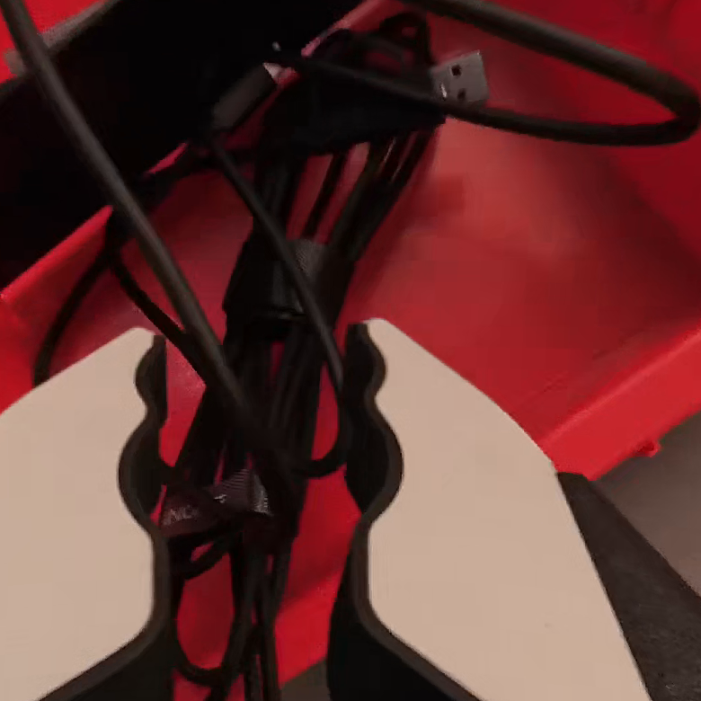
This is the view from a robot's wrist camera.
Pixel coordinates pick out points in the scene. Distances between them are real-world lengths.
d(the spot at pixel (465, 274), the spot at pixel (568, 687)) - 6.7 in
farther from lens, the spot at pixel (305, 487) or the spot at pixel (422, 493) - the spot at pixel (305, 487)
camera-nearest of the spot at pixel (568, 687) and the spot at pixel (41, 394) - the spot at pixel (568, 687)
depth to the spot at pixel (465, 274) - 9.0 in
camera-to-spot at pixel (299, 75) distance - 8.4 in
